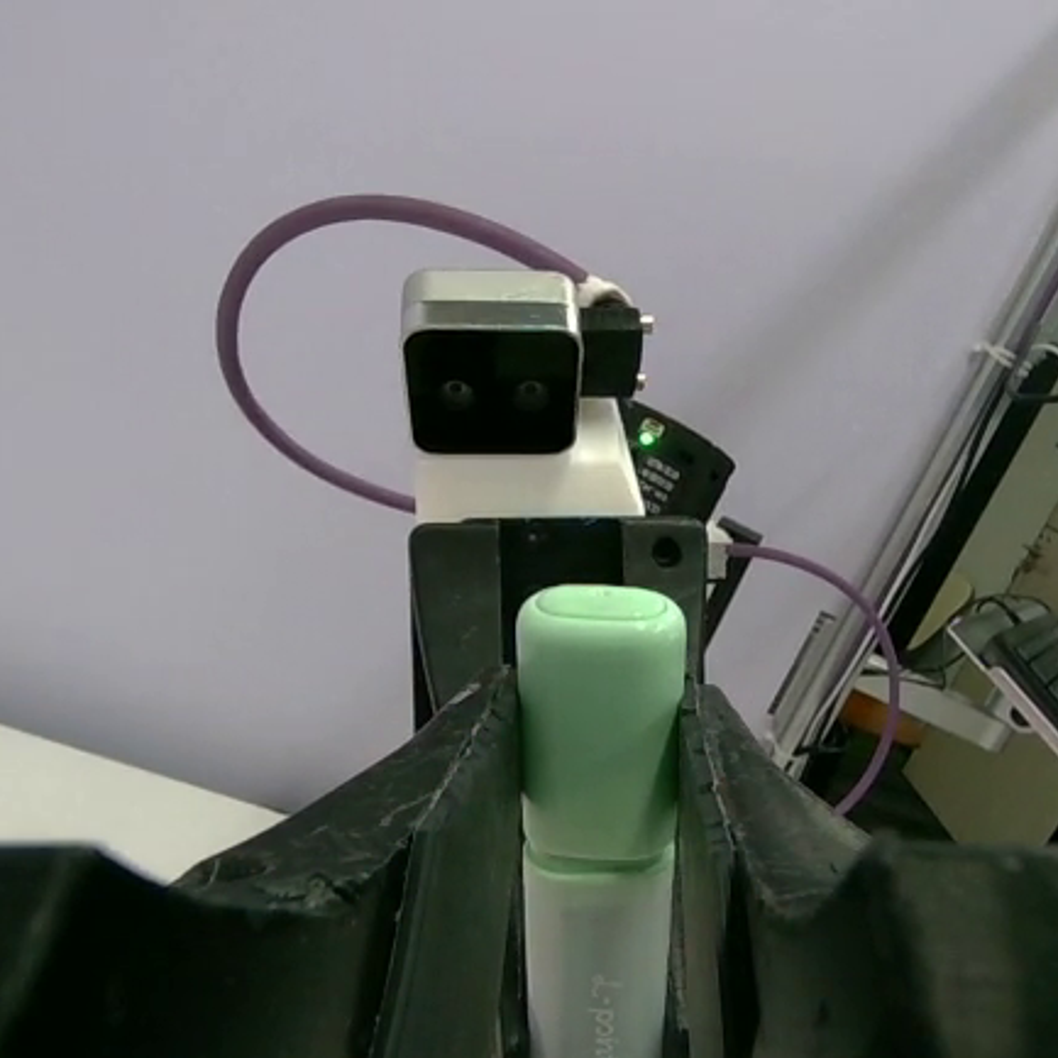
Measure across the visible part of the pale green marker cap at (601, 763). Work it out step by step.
True size ≈ 4.0 cm
Edges: (601, 587), (601, 861)
Size in pixels = 861 - 587 = 274 px
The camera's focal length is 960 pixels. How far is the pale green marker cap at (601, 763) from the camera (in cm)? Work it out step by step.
Distance from the camera = focal length × true size / size in pixels = 960 × 4.0 / 274 = 14.0 cm
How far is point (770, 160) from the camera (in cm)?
65.3
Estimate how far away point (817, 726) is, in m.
0.797
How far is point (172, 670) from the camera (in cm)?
74.4
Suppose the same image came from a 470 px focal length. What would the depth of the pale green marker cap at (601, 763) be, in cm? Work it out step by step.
Distance from the camera = focal length × true size / size in pixels = 470 × 4.0 / 274 = 6.9 cm
